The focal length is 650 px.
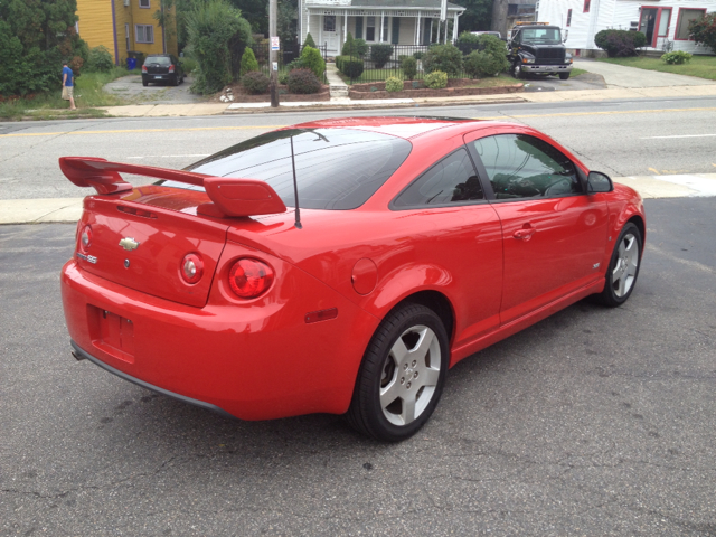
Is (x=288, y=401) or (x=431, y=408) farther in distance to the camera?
(x=431, y=408)

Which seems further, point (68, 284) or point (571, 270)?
point (571, 270)

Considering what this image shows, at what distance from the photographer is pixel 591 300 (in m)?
5.18

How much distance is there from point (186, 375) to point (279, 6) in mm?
51328

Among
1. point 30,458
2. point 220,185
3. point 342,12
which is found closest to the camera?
point 220,185

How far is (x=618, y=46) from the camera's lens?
3766 centimetres

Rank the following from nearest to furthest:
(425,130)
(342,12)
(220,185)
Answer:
(220,185), (425,130), (342,12)

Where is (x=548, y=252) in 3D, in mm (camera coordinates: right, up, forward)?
(1191, 101, 4059)

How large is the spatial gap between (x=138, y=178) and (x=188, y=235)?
325 inches

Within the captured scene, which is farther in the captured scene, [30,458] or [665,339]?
[665,339]

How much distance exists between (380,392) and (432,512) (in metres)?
0.61

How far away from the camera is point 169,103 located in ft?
83.9

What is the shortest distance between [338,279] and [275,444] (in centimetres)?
99

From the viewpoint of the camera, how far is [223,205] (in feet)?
8.66

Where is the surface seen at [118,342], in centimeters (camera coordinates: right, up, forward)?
(-111, -34, 300)

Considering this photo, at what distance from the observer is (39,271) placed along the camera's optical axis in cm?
610

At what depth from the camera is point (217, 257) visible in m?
2.71

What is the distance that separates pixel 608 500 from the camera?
281 cm

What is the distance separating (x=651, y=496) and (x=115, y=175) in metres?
3.05

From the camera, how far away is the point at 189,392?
2.76m

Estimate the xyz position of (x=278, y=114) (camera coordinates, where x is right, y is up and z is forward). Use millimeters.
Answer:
(-2549, 4903, 20719)

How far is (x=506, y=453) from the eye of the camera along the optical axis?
10.4ft

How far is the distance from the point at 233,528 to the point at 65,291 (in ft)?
4.88
